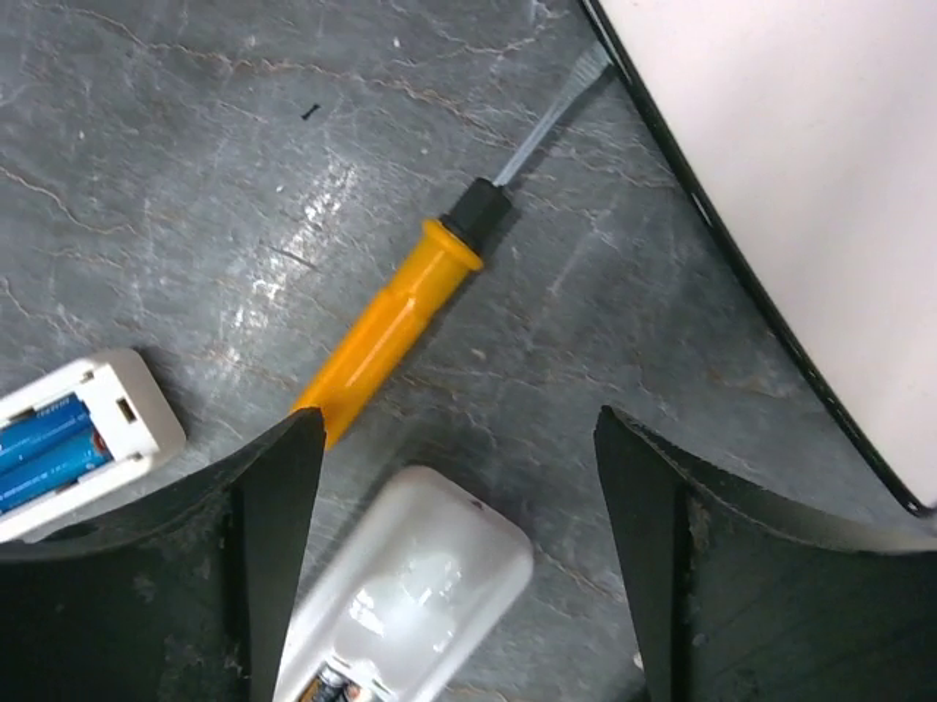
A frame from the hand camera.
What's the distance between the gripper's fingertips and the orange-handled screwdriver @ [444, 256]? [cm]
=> 4.3 centimetres.
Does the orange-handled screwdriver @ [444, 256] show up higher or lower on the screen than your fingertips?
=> Higher.
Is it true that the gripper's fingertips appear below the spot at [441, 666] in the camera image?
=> No.
